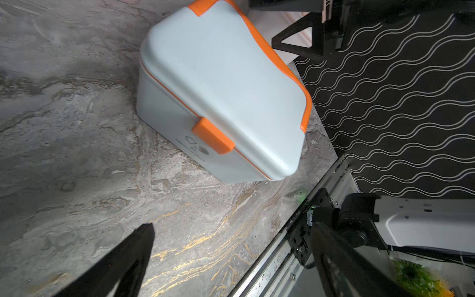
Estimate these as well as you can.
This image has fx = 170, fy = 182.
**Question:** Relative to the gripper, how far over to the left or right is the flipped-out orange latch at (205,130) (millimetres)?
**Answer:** left by 30 mm

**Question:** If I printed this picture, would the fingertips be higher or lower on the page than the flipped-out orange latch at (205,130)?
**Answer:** lower

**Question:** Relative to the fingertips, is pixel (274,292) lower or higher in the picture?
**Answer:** lower

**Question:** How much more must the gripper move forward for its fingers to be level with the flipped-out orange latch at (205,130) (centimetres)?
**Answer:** 9.8 cm

